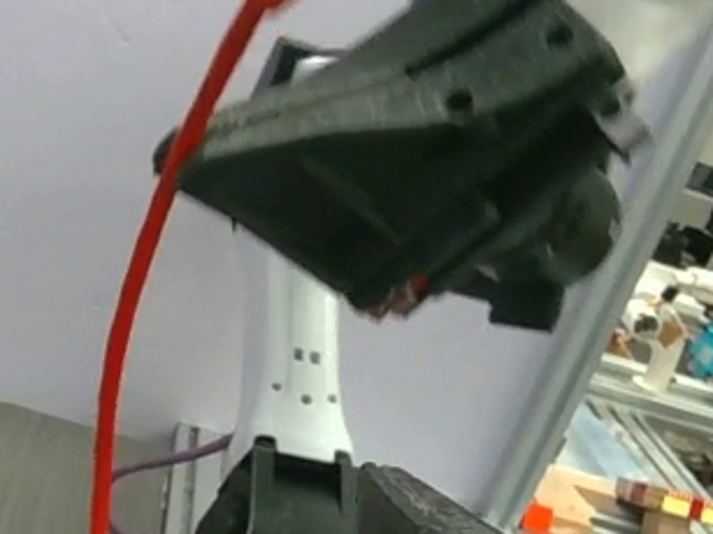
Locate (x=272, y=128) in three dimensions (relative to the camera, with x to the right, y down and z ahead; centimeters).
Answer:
(-2.2, -3.5, 26.2)

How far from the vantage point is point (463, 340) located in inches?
34.49

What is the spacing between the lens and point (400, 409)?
2.913 ft

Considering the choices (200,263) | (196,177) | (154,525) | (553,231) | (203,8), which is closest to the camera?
(196,177)

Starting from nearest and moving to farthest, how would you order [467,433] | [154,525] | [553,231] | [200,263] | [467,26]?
[467,26]
[553,231]
[154,525]
[200,263]
[467,433]

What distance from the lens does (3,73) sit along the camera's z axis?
0.77m

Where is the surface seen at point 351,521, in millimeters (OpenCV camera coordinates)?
(-3, 135, 535)

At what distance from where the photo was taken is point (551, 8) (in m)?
0.29

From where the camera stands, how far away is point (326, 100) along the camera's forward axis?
0.27 meters

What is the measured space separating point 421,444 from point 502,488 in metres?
0.08

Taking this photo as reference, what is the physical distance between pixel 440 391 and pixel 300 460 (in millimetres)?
357

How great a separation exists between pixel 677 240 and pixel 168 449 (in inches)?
32.92

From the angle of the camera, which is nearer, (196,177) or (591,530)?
(196,177)

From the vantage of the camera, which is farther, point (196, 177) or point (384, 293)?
point (384, 293)

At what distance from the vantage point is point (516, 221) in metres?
0.31

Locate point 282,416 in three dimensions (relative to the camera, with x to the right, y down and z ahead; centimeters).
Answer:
(-4.2, 8.3, 55.7)

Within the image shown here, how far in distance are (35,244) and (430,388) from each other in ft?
1.17

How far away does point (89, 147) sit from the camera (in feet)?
2.59

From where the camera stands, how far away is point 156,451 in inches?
32.46

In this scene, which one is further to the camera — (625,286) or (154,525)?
(625,286)

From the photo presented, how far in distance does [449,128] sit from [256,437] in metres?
0.30

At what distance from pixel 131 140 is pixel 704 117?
1.424 ft

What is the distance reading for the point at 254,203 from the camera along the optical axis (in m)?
0.27
